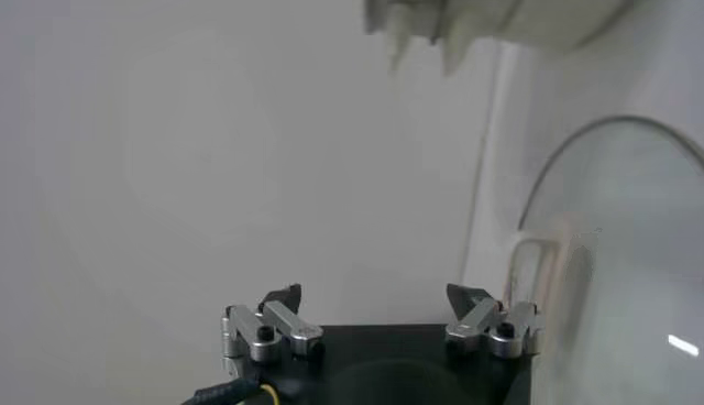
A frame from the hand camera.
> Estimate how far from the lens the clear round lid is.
27.5 cm
